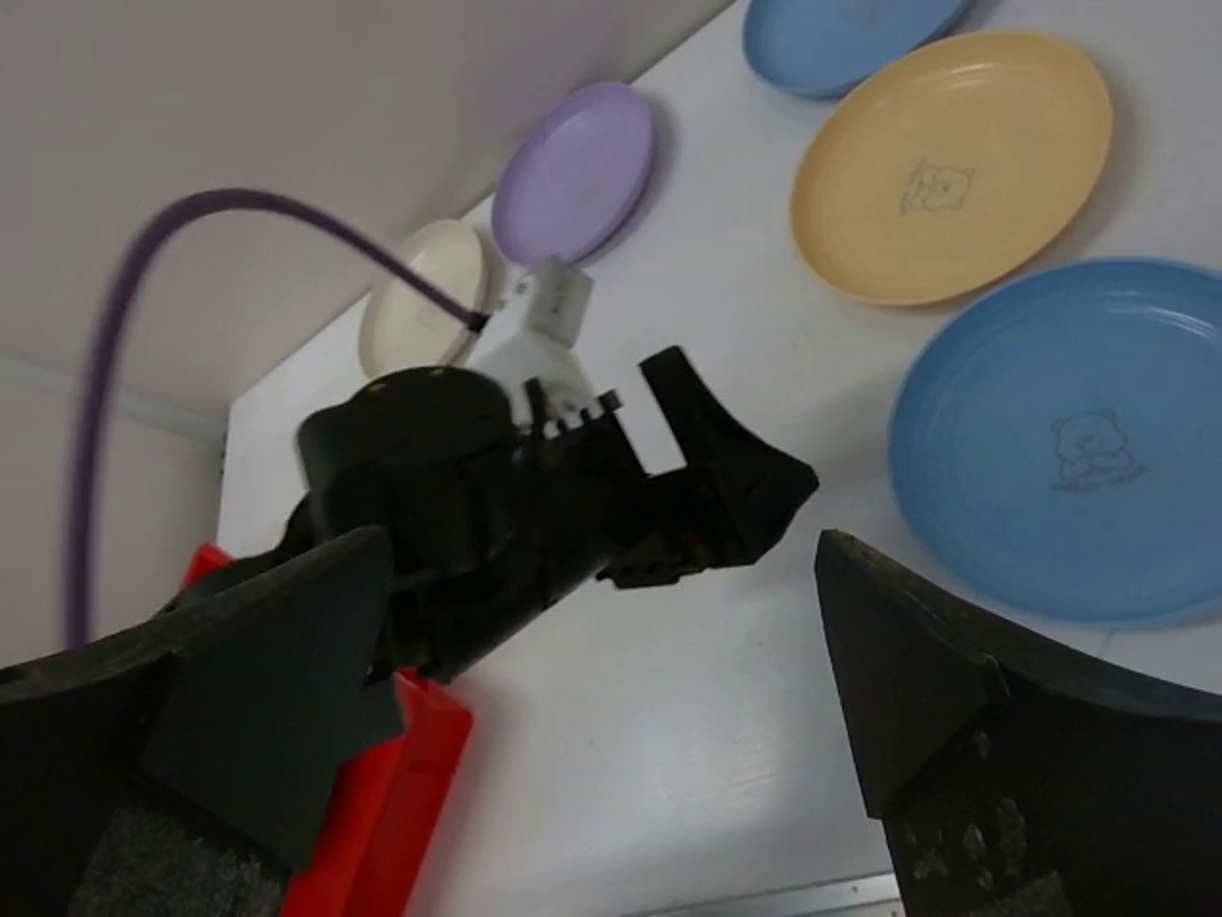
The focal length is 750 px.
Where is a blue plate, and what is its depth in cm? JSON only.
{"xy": [1058, 419], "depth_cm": 41.2}
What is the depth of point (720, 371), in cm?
56.3
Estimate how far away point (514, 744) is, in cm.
56.8
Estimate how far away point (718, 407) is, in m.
0.331
